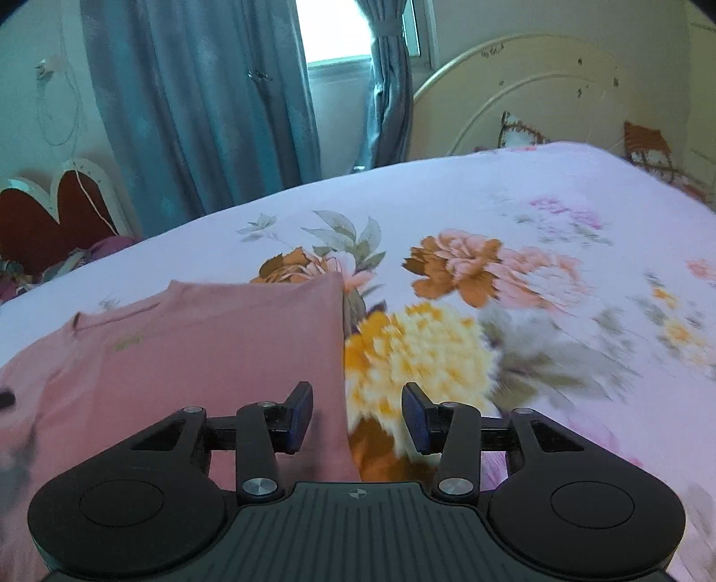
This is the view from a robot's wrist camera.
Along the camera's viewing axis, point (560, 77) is 0.995 m out.
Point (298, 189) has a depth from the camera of 0.473 m.
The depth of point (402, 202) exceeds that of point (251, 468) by 0.330 m.
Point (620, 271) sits 0.245 m from the camera.
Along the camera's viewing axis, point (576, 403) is 0.168 m out.
